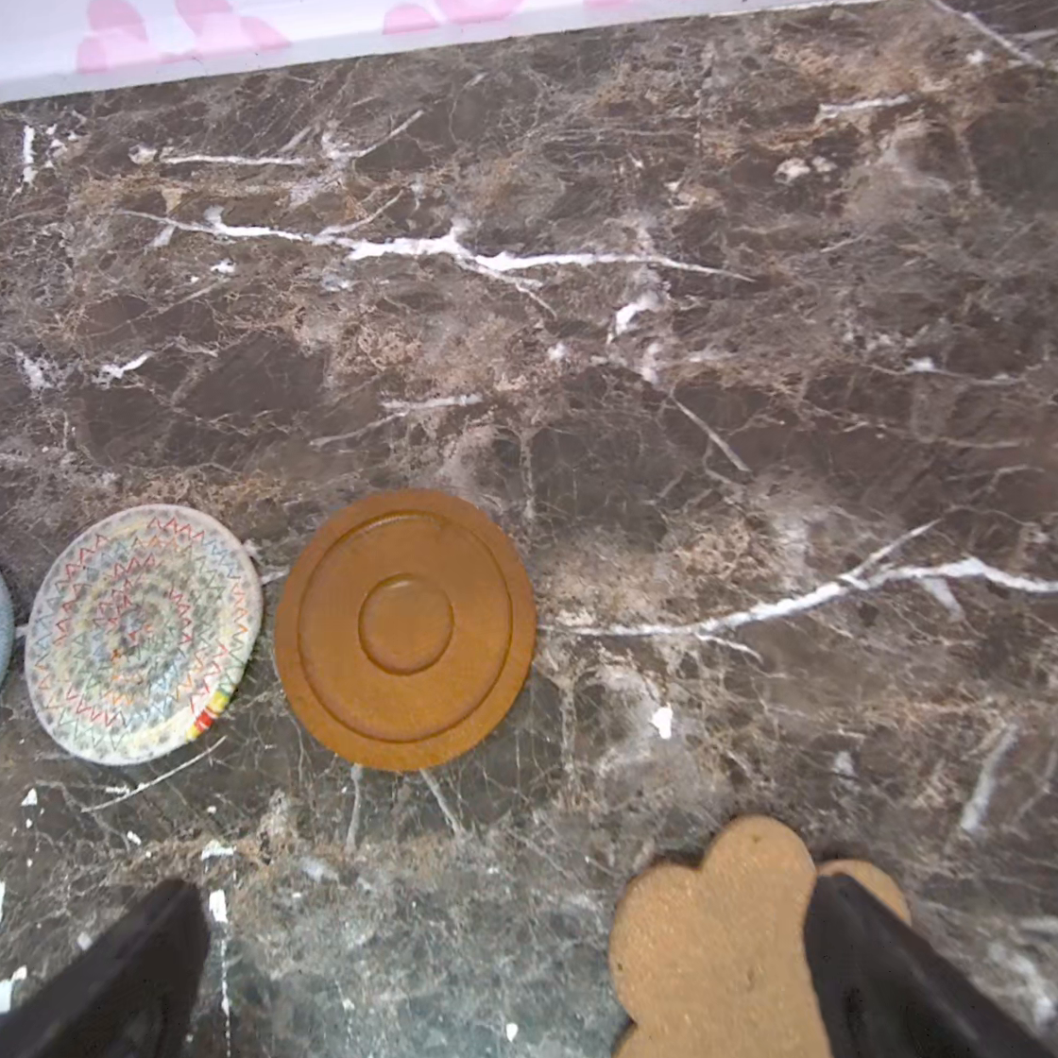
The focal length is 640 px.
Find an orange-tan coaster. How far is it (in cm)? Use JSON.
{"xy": [407, 609], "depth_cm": 26.7}
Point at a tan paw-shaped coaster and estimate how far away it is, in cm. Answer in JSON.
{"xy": [723, 1047], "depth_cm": 22.0}
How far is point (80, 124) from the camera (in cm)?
36.6
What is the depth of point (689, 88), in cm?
32.8
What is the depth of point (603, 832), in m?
0.245
